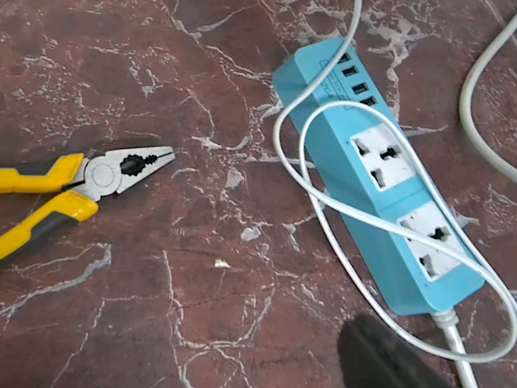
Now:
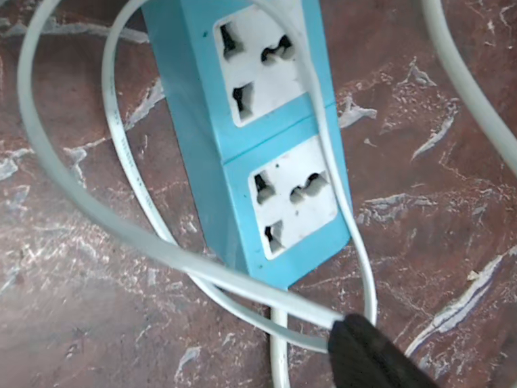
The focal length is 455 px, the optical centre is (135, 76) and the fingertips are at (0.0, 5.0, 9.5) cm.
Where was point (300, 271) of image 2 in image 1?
[457, 297]
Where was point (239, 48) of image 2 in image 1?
[367, 152]
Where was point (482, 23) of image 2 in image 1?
out of view
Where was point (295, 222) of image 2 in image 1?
[438, 258]
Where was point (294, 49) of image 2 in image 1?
[398, 153]
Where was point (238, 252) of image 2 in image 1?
[408, 278]
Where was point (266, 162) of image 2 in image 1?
[405, 214]
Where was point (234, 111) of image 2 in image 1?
[375, 183]
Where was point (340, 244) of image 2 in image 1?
[479, 283]
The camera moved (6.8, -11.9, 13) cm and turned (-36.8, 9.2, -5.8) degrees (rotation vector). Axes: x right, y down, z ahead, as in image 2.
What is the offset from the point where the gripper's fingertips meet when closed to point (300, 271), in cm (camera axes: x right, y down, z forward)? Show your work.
In image 1: (457, 297)
Lens distortion: small
Without the rotation = (457, 297) rotated by (36.8, -9.2, 5.8) degrees = (327, 6)
Shift in y = 6 - 271 = -265 px
Pixels from centre = 6 - 76 = -70 px
Depth = (focal length * move down - pixels from centre * move ahead) / shift = (455 * (-11.9) - (-70) * 13) / (-265) = (-5414.5 - (-910)) / (-265) = -4504.5 / (-265) = 17.0 cm
Right of the camera ~ 6.2 cm
Down from the camera ~ 6.8 cm
From the fingertips = (right, down, depth) - fingertips = (6.2, 6.8, 17.0) - (0.0, 5.0, 9.5) = (6.2, 1.8, 7.5) cm
Between the fingers? no
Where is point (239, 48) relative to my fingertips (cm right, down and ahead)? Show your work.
In image 1: (367, 152)
Lens distortion: small
Without the rotation = (367, 152) rotated by (36.8, -9.2, 5.8) degrees = (302, -132)
Shift in y = -132 - 48 = -180 px
Pixels from centre = -132 - 76 = -208 px
Depth = (focal length * move down - pixels from centre * move ahead) / shift = (455 * (-11.9) - (-208) * 13) / (-180) = (-5414.5 - (-2704)) / (-180) = -2710.5 / (-180) = 15.1 cm
Right of the camera = (x - centre x) * depth / focal length = (239 - 135) * 15.1 / 455 = 3.5 cm
Down from the camera = (y - centre y) * depth / focal length = (48 - 76) * 15.1 / 455 = -0.9 cm
From the fingertips = (right, down, depth) - fingertips = (3.5, -0.9, 15.1) - (0.0, 5.0, 9.5) = (3.5, -5.9, 5.6) cm
Between the fingers? no
